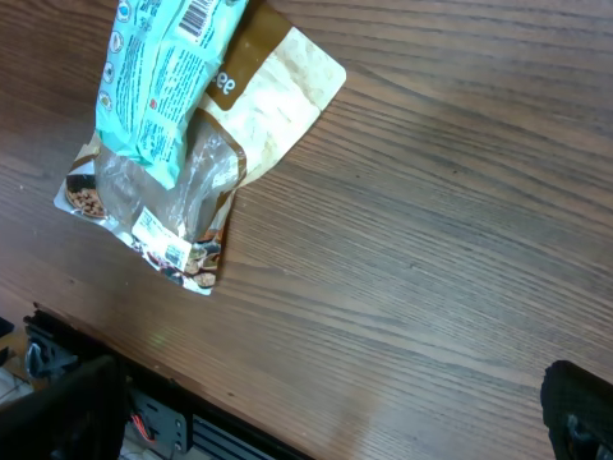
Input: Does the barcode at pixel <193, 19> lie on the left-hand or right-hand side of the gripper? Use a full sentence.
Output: To center on the barcode at pixel <193, 19>, the arm must translate left.
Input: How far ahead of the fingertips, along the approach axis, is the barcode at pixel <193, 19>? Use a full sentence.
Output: Moving straight along its axis, the tool tip reaches the level of the barcode at pixel <193, 19> after 18.7 centimeters.
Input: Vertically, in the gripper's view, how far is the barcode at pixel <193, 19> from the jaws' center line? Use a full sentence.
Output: Aligning the fingers with the barcode at pixel <193, 19>, as seen in the wrist camera, takes a vertical move of 8.2 centimeters up.
